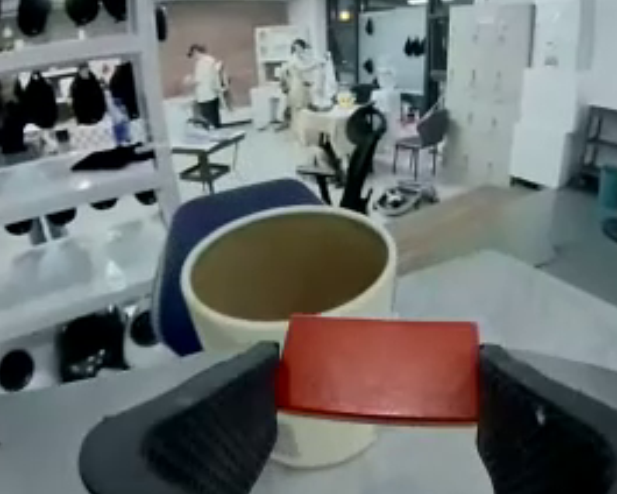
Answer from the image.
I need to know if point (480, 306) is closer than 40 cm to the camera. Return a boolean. False
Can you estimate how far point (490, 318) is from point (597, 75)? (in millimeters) Around 3150 mm, point to point.
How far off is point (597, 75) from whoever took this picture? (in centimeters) The depth is 214.2 cm.
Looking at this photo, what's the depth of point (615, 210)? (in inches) Its depth is about 80.0 in.
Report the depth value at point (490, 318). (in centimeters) 45.7 cm or so.
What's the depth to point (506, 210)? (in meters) Roughly 2.428 m from the viewpoint.
